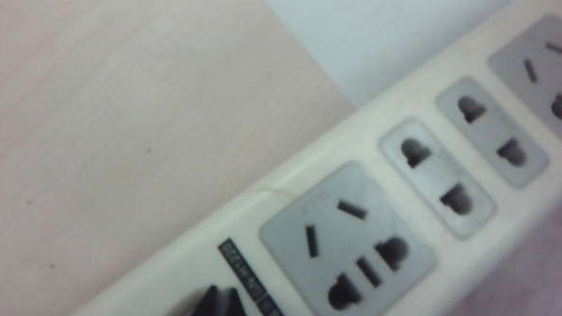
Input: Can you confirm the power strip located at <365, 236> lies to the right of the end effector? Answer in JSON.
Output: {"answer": true}
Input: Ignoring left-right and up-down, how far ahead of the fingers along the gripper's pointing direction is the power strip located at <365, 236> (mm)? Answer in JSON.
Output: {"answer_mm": 20}
